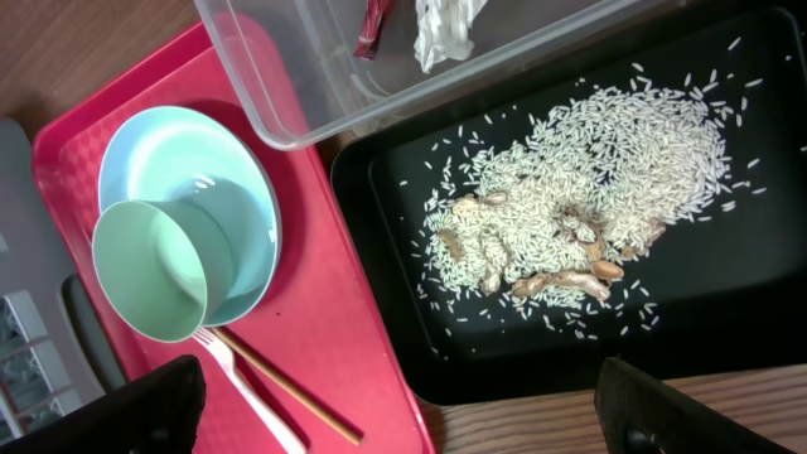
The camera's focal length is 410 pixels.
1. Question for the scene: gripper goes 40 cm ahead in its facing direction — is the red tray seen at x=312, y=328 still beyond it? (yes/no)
no
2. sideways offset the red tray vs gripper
7.4 cm to the left
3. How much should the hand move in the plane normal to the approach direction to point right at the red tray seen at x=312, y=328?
7.4 cm to the left; 14.7 cm down
